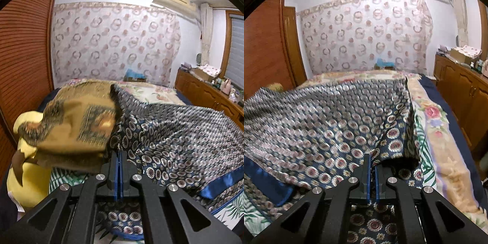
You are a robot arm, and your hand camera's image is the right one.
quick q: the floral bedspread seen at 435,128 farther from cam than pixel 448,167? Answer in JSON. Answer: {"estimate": true}
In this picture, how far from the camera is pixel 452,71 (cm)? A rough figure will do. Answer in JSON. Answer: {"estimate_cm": 111}
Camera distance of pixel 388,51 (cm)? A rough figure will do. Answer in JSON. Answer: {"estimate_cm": 166}
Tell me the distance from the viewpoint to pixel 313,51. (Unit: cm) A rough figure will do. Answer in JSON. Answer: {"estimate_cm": 175}
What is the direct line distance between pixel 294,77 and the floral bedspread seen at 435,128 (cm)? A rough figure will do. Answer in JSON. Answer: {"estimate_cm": 153}
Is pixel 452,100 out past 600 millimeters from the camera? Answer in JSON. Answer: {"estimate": true}
